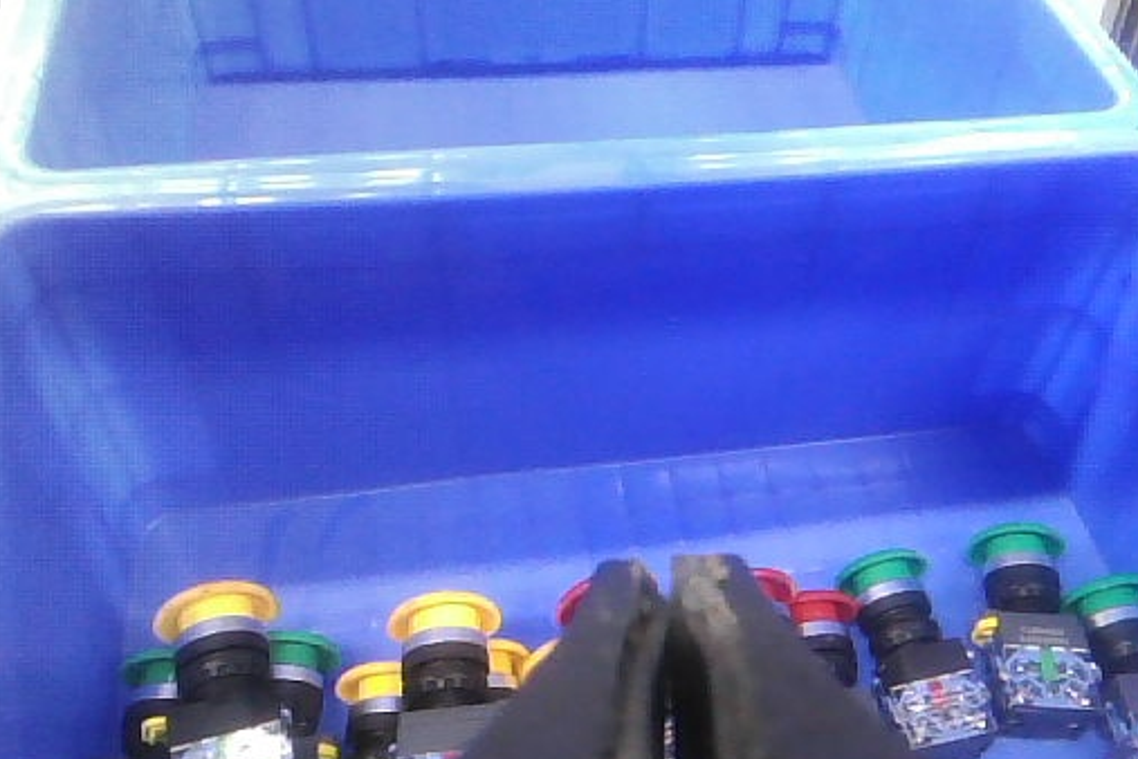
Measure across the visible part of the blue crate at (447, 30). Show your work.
Real size ≈ 43.2 cm
Edges: (1, 41), (1107, 41)
Size in the image = 1107 - 1 = 1106 px
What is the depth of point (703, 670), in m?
0.092
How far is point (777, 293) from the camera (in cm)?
42.3
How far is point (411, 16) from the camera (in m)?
0.652
